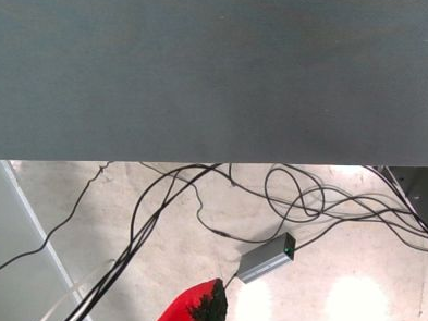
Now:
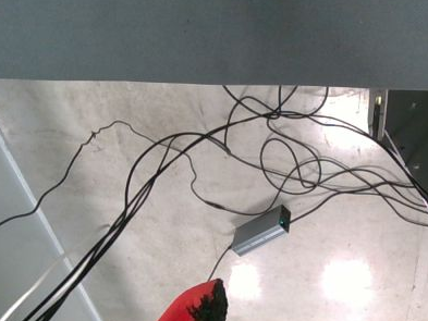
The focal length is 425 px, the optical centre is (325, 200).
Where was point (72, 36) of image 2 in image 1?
[64, 125]
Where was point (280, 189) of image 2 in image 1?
[284, 217]
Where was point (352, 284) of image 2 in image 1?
[358, 310]
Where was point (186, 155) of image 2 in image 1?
[193, 185]
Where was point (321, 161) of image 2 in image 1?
[325, 189]
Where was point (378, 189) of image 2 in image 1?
[381, 216]
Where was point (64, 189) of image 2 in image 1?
[74, 219]
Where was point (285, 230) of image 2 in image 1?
[290, 257]
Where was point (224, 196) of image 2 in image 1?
[230, 224]
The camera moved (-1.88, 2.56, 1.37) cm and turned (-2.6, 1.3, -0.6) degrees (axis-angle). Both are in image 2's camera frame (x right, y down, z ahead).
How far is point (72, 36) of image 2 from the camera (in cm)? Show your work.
In image 1: (64, 125)
Lens distortion: small
With the camera's turn undone = (64, 125) rotated by (2.6, -1.3, 0.6) degrees = (49, 101)
Shift in y = 101 − 36 = 65 px
Pixels from centre = 101 − 200 = -99 px
Depth = (focal length × move down − pixels from centre × move ahead) / shift = (425 × 2.56 − (-99) × 1.37) / 65 = (1088 − (-135.63)) / 65 = 1223.63 / 65 = 18.8 cm
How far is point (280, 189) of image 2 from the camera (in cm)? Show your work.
In image 1: (284, 217)
Lens distortion: small
With the camera's turn undone = (284, 217) rotated by (2.6, -1.3, 0.6) degrees = (274, 197)
Shift in y = 197 − 189 = 8 px, too small to triangulate
Depth ≈ 137.2 cm
